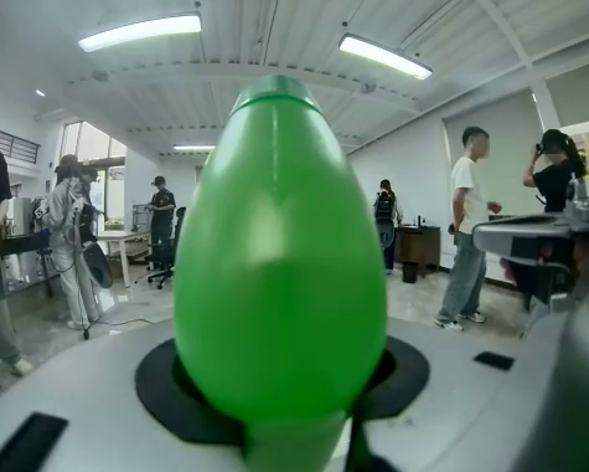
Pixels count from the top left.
Tell me which of point 416,117 and point 407,65 is more distant from the lens.
Looks like point 416,117.
Which has the larger distance to the camera, point 346,60 or point 213,107?
Point 213,107 is the more distant one.
How far from the camera would you say point 184,109 is, in feet? No need to be exact.
It's roughly 8 ft from the lens.
For this image, is point 341,102 less than 5 ft away from the camera?
no
Give the 3D distance separating point 341,102 and point 418,95. Measure in feet. No need to be exact.
I'd say 4 ft.
please estimate depth for point 418,95
Measure in feet. No need to be exact.
It's about 8 ft away.
how far is point 184,109 from point 346,60 in real life
Measure in feet. No need to be exact.
Close to 9 ft.
How much distance lies between point 416,117 and point 213,107, point to point, in feet? No need to be exact.
The distance is about 12 ft.
